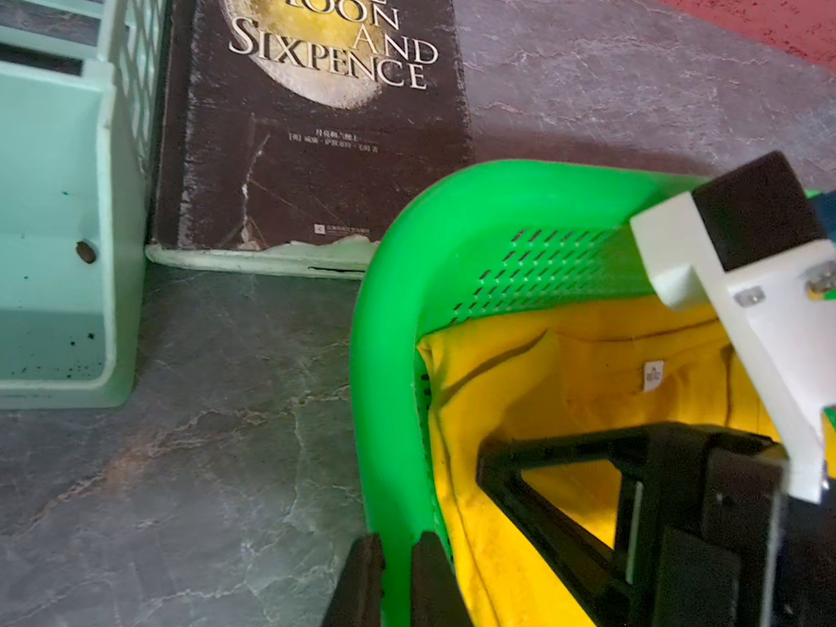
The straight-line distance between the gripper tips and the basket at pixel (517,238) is 0.10 m.
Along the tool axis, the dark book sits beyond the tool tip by 0.17 m.
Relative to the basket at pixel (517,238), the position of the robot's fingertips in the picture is lower.
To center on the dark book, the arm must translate left.
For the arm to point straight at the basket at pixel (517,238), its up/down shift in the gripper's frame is 0.04 m up.
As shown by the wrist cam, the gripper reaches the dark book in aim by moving up.
